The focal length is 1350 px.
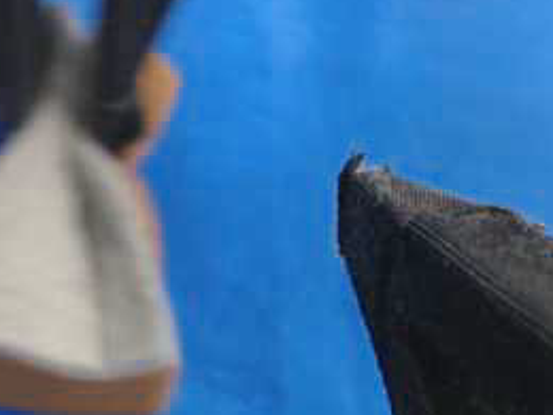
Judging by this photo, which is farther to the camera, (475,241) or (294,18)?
(294,18)

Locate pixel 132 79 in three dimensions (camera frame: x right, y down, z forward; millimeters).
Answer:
(-32, -29, 302)

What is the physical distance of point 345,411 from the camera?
33.3cm

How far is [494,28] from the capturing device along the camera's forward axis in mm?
395

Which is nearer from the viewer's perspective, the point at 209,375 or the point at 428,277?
the point at 428,277

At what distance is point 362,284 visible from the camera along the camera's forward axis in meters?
0.160

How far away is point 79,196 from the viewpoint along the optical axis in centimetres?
29.7

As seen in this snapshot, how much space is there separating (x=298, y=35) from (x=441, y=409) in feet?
0.830

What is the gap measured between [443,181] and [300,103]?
0.043 m

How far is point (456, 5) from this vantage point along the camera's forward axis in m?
0.397

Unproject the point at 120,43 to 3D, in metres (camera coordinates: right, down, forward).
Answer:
(-0.034, -0.036, 0.292)

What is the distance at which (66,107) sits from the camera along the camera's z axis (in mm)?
308

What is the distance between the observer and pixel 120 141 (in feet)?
1.037

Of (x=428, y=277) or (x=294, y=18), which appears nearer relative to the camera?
(x=428, y=277)

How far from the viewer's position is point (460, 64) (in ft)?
1.271

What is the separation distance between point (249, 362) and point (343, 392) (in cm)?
2.4

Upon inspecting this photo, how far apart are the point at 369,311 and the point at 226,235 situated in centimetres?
19.4

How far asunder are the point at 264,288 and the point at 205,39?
77 millimetres

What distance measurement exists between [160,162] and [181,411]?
68 mm

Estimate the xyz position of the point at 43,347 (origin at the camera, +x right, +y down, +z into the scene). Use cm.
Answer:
(-4.8, 2.9, 27.9)

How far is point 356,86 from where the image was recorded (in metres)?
0.378

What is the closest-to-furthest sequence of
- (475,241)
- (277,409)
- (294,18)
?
(475,241), (277,409), (294,18)

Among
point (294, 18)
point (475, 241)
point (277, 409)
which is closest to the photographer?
point (475, 241)
